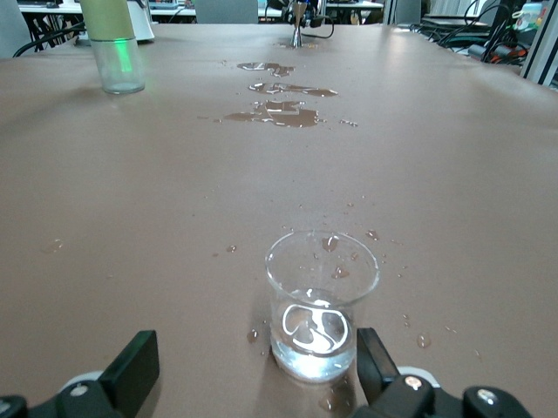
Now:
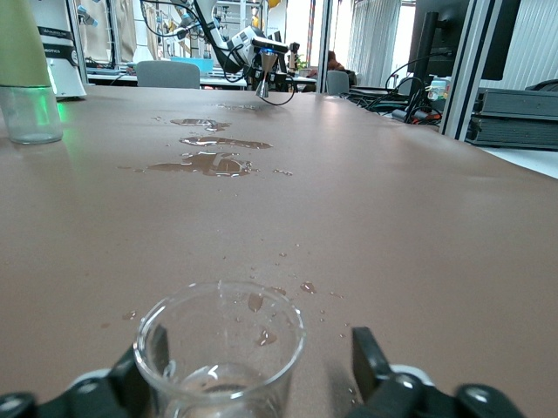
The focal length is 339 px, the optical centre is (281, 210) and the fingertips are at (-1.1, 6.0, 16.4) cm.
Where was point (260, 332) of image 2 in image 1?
[335, 268]
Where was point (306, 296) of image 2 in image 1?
[370, 242]
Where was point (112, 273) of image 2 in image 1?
[212, 214]
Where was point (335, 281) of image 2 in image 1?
[396, 231]
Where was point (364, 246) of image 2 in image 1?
[425, 200]
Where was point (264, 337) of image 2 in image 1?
[337, 272]
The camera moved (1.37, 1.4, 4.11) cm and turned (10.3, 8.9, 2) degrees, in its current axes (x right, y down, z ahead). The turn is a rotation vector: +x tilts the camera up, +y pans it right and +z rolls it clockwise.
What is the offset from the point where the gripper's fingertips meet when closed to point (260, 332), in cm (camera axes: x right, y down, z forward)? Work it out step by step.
Match in image 1: (335, 268)
Lens distortion: small
With the camera's turn undone = (335, 268) rotated by (-10.3, -8.9, -2) degrees = (286, 331)
Shift in x = 286 - 260 = 26 px
Pixels from centre = 286 - 281 = 5 px
Depth = (focal length * move right - pixels from centre * move ahead) / shift = (339 * 1.37 - 5 * 4.11) / 26 = (464.43 - 20.55) / 26 = 443.88 / 26 = 17.1 cm
Right of the camera = (x - centre x) * depth / focal length = (260 - 281) * 17.1 / 339 = -1.1 cm
Down from the camera = (y - centre y) * depth / focal length = (332 - 210) * 17.1 / 339 = 6.2 cm
Offset = (right, down, depth) - fingertips = (-1.1, 6.2, 17.1) - (-1.1, 6.0, 16.4) = (0.0, 0.2, 0.7) cm
Between the fingers? maybe
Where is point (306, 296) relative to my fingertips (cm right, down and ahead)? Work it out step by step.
Match in image 1: (370, 242)
Lens distortion: small, but there's too little parallax to triangulate reliably
Depth by eye ~ 21.7 cm
Right of the camera = (x - centre x) * depth / focal length = (306 - 281) * 21.7 / 339 = 1.6 cm
Down from the camera = (y - centre y) * depth / focal length = (296 - 210) * 21.7 / 339 = 5.5 cm
Offset = (right, down, depth) - fingertips = (1.6, 5.5, 21.7) - (-1.1, 6.0, 16.4) = (2.7, -0.5, 5.3) cm
Between the fingers? no
